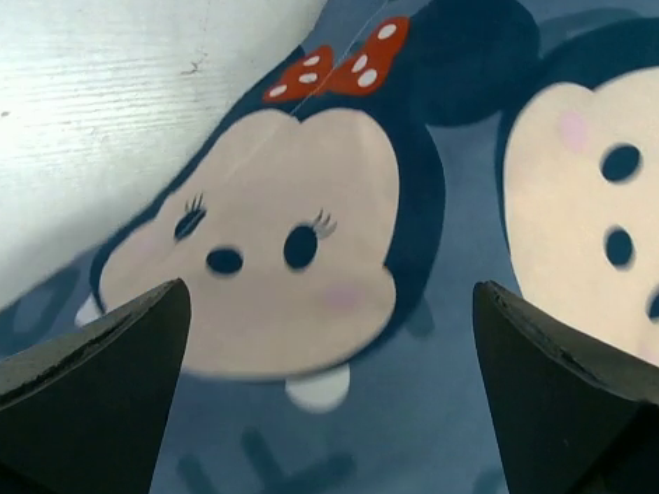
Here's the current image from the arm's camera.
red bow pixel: column 361, row 73
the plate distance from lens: not in frame
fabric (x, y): column 370, row 473
